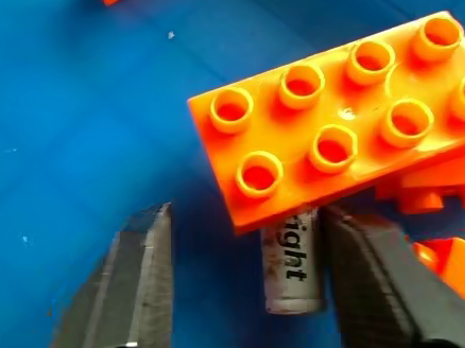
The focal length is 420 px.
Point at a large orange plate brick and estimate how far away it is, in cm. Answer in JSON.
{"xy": [362, 117], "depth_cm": 8.5}
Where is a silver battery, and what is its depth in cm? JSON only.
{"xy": [293, 263], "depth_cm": 8.9}
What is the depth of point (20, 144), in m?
0.108
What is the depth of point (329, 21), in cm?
11.4
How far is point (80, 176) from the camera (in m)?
0.106
